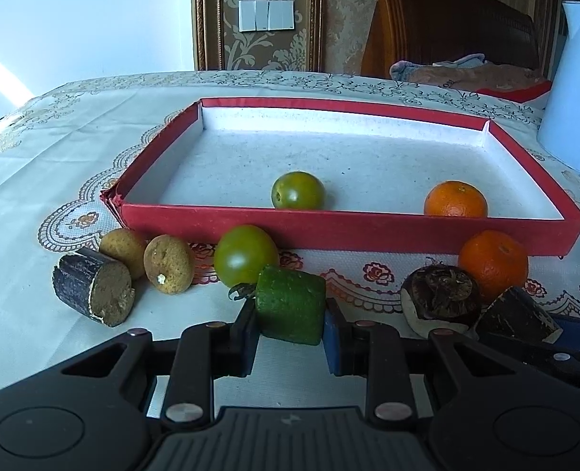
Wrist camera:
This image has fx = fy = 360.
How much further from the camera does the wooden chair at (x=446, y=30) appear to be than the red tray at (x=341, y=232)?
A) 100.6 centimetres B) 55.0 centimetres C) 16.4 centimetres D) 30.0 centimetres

A

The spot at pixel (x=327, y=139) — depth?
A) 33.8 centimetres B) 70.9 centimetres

A

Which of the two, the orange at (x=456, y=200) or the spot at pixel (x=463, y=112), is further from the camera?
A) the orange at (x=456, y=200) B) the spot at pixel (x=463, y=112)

B

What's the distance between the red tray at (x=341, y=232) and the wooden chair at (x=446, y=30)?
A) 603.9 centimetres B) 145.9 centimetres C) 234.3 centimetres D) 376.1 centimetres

B

